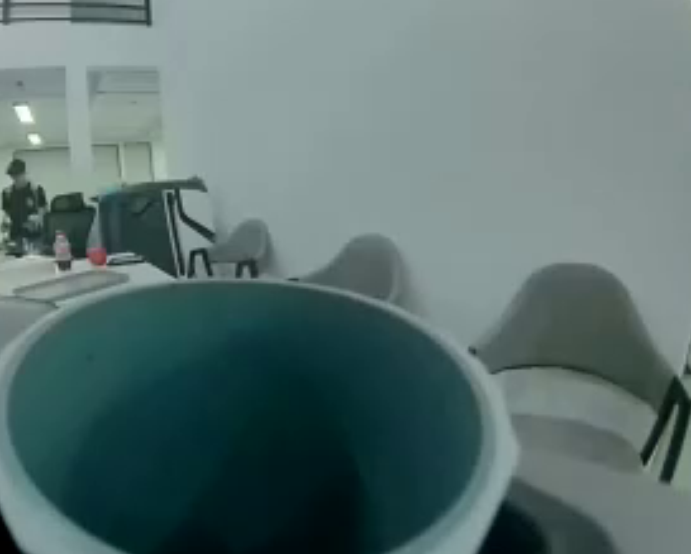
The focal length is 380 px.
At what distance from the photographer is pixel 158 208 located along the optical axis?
2116 millimetres

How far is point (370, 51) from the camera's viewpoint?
1354mm

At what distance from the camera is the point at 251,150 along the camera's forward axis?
6.975 feet

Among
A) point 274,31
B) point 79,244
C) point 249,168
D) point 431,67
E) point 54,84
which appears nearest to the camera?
point 431,67

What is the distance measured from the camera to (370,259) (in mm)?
1509

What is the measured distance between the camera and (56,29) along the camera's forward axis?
2522mm

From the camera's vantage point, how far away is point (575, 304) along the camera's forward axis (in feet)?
3.199

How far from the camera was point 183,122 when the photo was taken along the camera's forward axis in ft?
9.471

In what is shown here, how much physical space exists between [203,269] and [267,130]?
0.930 metres

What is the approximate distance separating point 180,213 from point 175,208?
1.99 inches

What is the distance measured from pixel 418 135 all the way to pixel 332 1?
29.19 inches

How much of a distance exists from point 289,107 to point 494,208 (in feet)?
3.721

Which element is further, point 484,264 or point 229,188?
point 229,188

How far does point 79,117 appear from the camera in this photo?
2.835m

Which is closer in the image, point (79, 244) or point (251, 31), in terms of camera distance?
point (251, 31)

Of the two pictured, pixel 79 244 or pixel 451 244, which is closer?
pixel 451 244

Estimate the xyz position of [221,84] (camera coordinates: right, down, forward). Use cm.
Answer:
(-77.7, -128.7, 227.1)

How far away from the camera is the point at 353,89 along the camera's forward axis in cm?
146.5

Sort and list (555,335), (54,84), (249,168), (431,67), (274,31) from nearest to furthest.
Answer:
(555,335) < (431,67) < (274,31) < (249,168) < (54,84)

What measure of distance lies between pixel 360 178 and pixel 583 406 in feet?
3.591

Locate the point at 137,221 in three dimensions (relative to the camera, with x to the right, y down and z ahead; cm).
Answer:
(-124.0, -33.3, 206.9)

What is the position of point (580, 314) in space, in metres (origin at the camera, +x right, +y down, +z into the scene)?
(0.605, 0.101, 0.966)

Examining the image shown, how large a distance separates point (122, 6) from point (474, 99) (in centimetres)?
385.0
